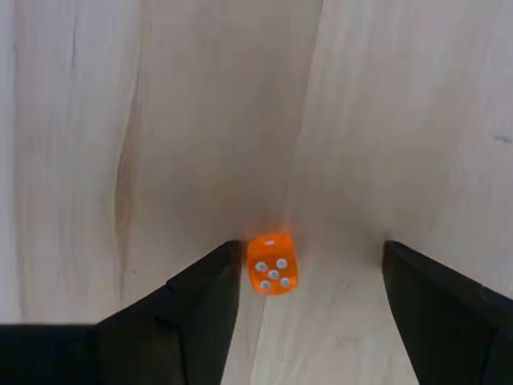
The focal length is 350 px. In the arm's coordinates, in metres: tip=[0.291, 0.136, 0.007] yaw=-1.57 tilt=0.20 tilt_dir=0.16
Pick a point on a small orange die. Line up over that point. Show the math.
Small orange die: at (273, 263)
Going straight down, the gripper lands at: (308, 256)
Error right in the image ~ -0.011 m
Error up in the image ~ 0.000 m
Image right, in the arm's axes = (cos(yaw), sin(yaw)) = (cos(-1.57), sin(-1.57)) = (0.001, -1.000)
Image up, in the arm's axes = (-sin(yaw), cos(yaw)) = (1.000, 0.001)
Move = error right * image right + error up * image up = -0.011 * (0.001, -1.000) + 0.000 * (1.000, 0.001) = (0.000, 0.011) m
New position = tip + move = (0.291, 0.136) + (0.000, 0.011) = (0.291, 0.147) m
Distance to move = sqrt(0.000**2 + 0.011**2) = 0.011 m
Already lined up (within 0.02 m)? 0.011 < 0.02, so yes
